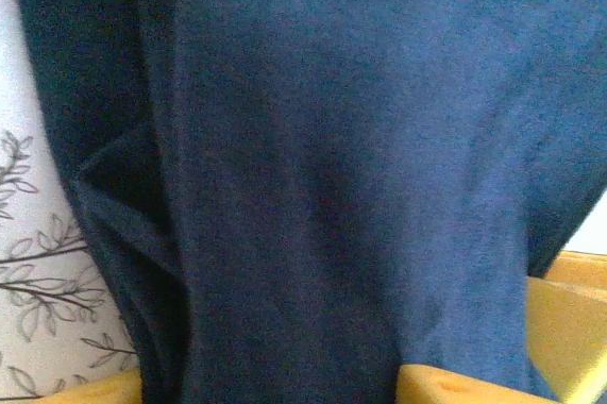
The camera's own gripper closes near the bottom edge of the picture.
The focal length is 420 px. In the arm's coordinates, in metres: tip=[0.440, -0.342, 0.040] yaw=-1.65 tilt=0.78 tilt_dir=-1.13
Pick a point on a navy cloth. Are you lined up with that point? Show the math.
Navy cloth: at (322, 174)
Going straight down, the gripper lands at: (278, 385)
Gap right in the image ≈ 0.011 m
Gap up in the image ≈ 0.047 m
Image right, in the arm's axes = (cos(yaw), sin(yaw)) = (cos(-1.65), sin(-1.65)) = (-0.079, -0.997)
Image up, in the arm's axes = (-sin(yaw), cos(yaw)) = (0.997, -0.079)
Move = gap right × image right + gap up × image up = 0.011 × (-0.079, -0.997) + 0.047 × (0.997, -0.079) = (0.046, -0.015) m
Target = tip + move = (0.440, -0.342) + (0.046, -0.015) = (0.486, -0.357) m
Distance to move = √(0.046² + (-0.015)²) = 0.048 m
Lined up (within 0.02 m)? 0.048 ≥ 0.02, so no
